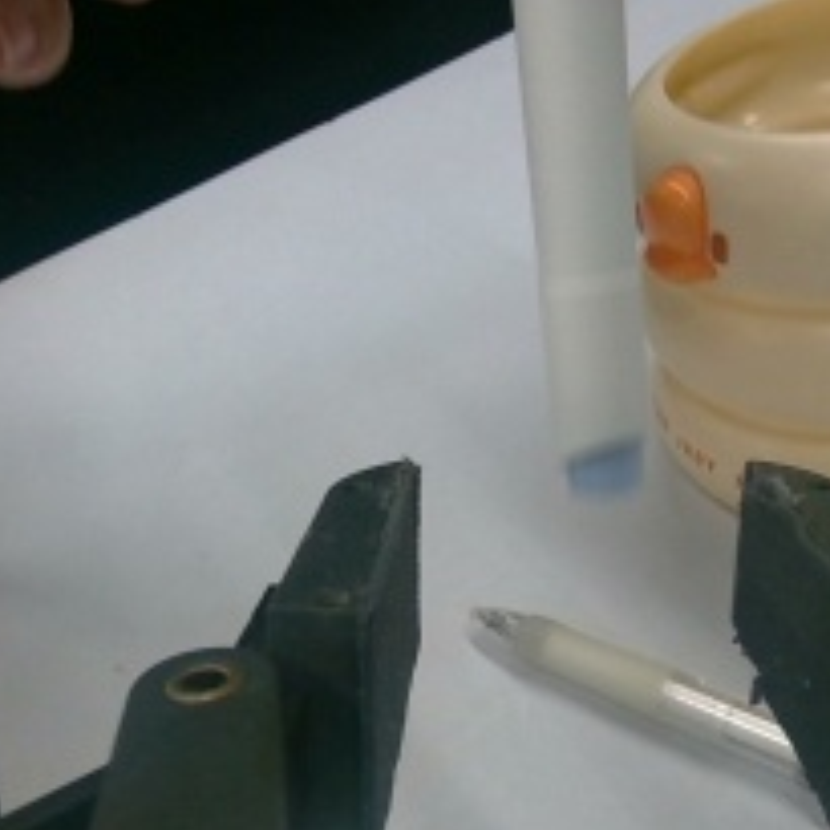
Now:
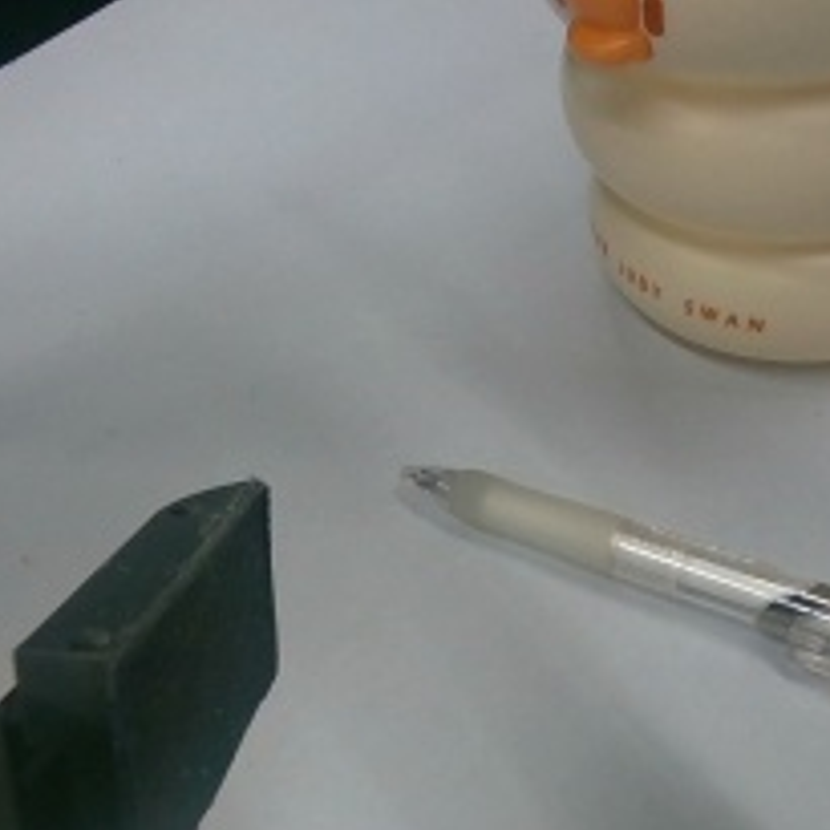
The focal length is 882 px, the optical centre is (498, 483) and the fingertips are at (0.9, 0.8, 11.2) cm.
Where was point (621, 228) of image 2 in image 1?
[683, 412]
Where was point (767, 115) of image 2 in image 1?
[815, 330]
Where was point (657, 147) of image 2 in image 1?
[720, 349]
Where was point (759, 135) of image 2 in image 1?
[807, 345]
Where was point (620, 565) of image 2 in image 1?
[669, 713]
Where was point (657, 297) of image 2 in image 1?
[711, 470]
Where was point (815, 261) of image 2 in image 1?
out of view
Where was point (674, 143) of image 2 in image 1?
[734, 347]
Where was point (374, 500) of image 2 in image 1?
[444, 637]
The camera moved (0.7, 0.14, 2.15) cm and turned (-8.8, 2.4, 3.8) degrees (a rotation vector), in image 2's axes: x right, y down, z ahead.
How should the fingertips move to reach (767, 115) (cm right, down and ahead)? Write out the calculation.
In image 1: (815, 330)
Lens distortion: small
Without the rotation = (815, 330) rotated by (8.8, -2.4, -3.8) degrees = (770, 168)
Disparity in y = 168 - 115 = 53 px
Pixels from centre = 168 - 483 = -315 px
Depth = (focal length × move down - pixels from centre × move ahead) / disparity = (882 × 0.14 - (-315) × 2.15) / 53 = (123.48 - (-677.25)) / 53 = 800.73 / 53 = 15.1 cm
Right of the camera = (x - centre x) × depth / focal length = (767 - 498) × 15.1 / 882 = 4.6 cm
Down from the camera = (y - centre y) × depth / focal length = (115 - 483) × 15.1 / 882 = -6.3 cm
From the fingertips = (right, down, depth) - fingertips = (4.6, -6.3, 15.1) - (0.9, 0.8, 11.2) = (3.7, -7.1, 3.9) cm
Would closing now pinch that exact spot? no
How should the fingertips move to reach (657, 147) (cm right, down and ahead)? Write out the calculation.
In image 1: (720, 349)
Lens distortion: small
Without the rotation = (720, 349) rotated by (8.8, -2.4, -3.8) degrees = (674, 194)
Disparity in y = 194 - 147 = 47 px
Pixels from centre = 194 - 483 = -289 px
Depth = (focal length × move down - pixels from centre × move ahead) / disparity = (882 × 0.14 - (-289) × 2.15) / 47 = (123.48 - (-621.35)) / 47 = 744.83 / 47 = 15.8 cm
Right of the camera = (x - centre x) × depth / focal length = (657 - 498) × 15.8 / 882 = 2.8 cm
Down from the camera = (y - centre y) × depth / focal length = (147 - 483) × 15.8 / 882 = -6.0 cm
From the fingertips = (right, down, depth) - fingertips = (2.8, -6.0, 15.8) - (0.9, 0.8, 11.2) = (1.9, -6.8, 4.6) cm
Would closing now pinch that exact spot? no
